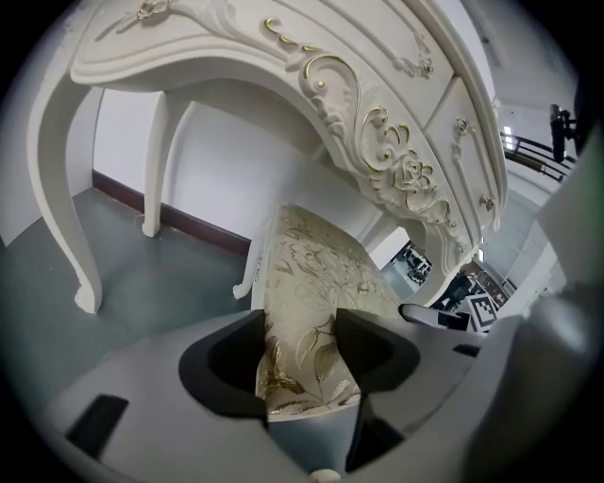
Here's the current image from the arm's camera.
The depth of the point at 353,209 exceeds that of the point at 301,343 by 0.560 m.
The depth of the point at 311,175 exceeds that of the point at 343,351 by 0.442 m.
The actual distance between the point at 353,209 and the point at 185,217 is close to 0.803 m.
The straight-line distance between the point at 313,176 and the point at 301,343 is 0.547 m.
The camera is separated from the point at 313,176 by 0.524 m.
